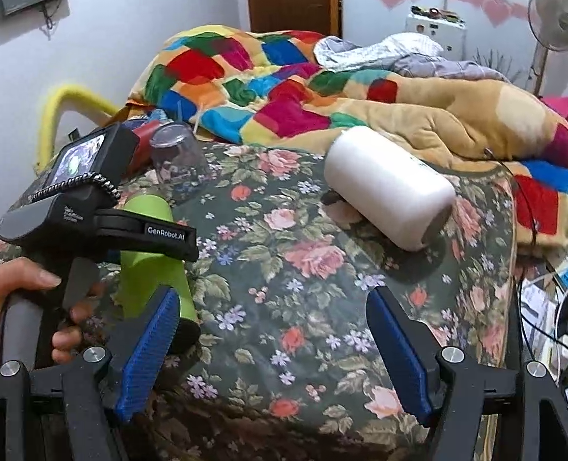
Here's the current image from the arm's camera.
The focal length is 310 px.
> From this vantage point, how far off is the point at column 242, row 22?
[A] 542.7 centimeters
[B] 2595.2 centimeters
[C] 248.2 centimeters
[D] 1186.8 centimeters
C
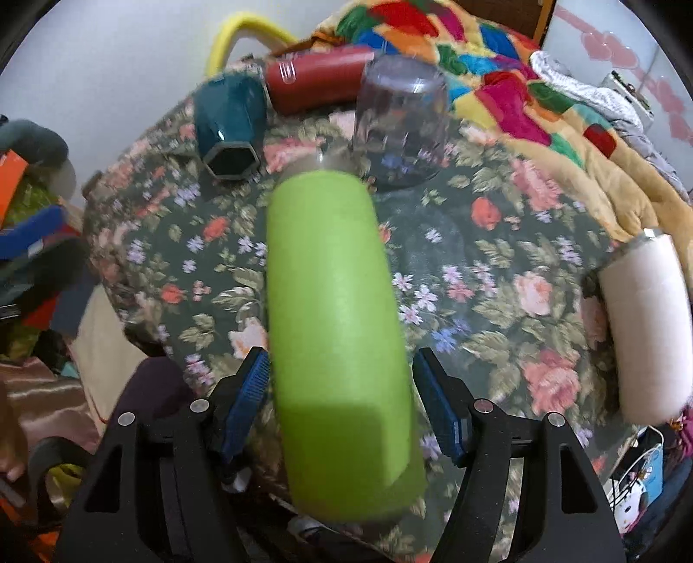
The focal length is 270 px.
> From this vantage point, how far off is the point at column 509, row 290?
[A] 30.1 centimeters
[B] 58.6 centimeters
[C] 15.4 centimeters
C
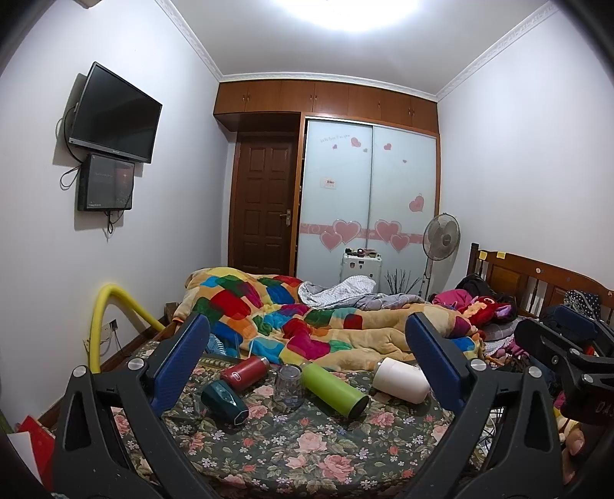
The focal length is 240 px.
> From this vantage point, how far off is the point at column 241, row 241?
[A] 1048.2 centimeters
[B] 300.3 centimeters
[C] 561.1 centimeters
B
